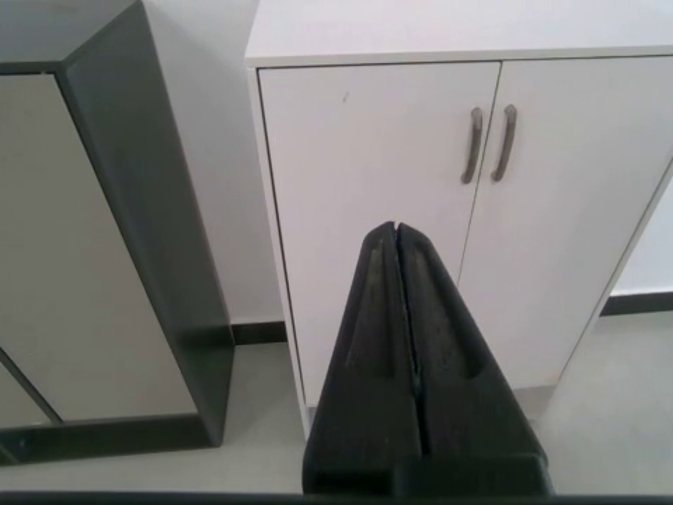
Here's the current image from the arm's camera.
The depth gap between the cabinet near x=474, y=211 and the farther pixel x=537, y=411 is 35.2 cm.
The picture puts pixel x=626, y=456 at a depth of 90.8 cm.
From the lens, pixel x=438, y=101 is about 48.6 cm away.
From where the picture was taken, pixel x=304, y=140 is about 50.7 cm away.
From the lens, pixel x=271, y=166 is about 52.0 cm away.
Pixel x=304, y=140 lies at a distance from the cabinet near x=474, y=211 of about 23.8 cm.
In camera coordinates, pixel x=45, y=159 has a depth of 50.5 cm.
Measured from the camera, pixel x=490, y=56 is 45.9 cm away.
